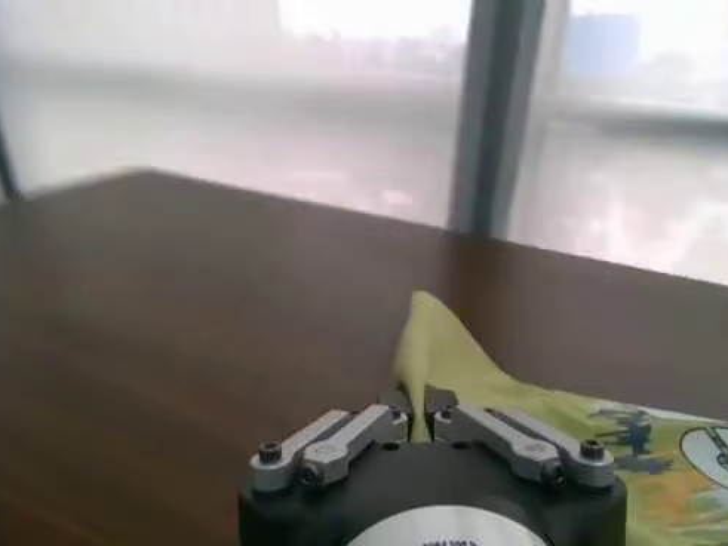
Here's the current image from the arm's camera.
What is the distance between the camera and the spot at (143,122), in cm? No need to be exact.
The spot at (143,122) sits about 106 centimeters away.
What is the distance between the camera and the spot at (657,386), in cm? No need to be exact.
The spot at (657,386) sits about 38 centimeters away.
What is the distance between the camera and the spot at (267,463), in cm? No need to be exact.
The spot at (267,463) sits about 15 centimeters away.
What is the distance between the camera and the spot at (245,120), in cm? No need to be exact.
The spot at (245,120) sits about 95 centimeters away.
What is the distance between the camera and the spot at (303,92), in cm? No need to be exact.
The spot at (303,92) sits about 88 centimeters away.
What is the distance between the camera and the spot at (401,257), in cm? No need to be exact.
The spot at (401,257) sits about 63 centimeters away.
